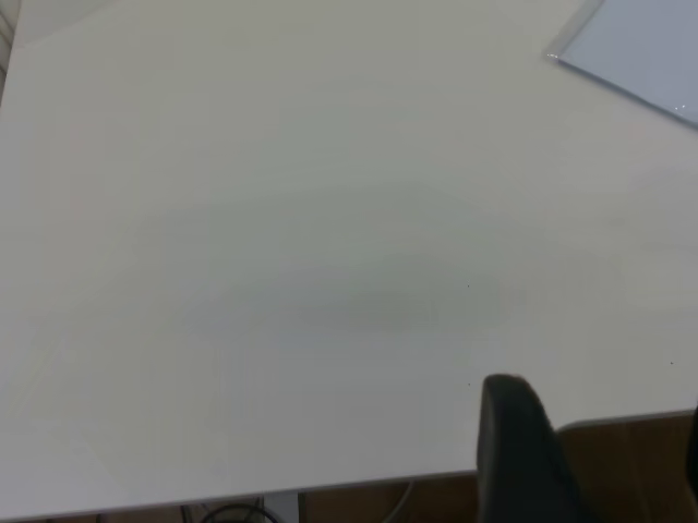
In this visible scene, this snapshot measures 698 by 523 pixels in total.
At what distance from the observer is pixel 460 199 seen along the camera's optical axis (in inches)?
21.33

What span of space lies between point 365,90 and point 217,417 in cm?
30.9

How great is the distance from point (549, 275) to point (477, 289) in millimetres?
56

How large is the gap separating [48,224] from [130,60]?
0.179 meters

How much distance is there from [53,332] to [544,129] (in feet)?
1.399

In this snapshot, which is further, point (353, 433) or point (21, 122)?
point (21, 122)

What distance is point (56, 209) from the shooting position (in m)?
0.562

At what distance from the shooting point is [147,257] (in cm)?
53.7

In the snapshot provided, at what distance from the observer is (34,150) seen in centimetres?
59.0

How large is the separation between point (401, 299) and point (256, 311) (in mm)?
111

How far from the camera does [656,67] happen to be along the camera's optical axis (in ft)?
1.910

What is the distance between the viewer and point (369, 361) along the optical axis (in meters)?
0.489

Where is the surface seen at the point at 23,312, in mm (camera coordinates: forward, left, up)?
(524, 258, -33)

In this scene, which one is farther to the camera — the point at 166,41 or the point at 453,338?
the point at 166,41

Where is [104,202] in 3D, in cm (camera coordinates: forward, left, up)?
(56.2, 21.1, 5.7)

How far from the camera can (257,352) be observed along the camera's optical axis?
1.631 feet

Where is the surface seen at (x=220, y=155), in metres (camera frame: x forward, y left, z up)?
(0.575, 0.116, 0.098)

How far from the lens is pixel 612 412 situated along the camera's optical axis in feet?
1.518

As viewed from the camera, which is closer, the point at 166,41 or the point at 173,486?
the point at 173,486

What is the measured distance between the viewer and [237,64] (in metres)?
0.617

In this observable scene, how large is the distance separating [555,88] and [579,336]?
0.741ft
